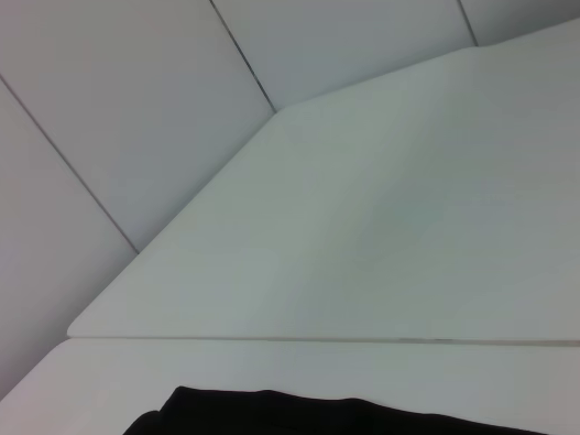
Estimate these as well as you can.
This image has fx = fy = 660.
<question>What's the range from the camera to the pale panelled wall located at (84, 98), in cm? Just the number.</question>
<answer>102</answer>
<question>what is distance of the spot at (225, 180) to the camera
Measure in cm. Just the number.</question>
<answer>110</answer>
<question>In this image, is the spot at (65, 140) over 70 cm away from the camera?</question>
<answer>yes</answer>
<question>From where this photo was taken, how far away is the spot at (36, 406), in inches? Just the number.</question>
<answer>30</answer>
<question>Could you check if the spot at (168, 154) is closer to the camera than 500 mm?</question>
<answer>no</answer>
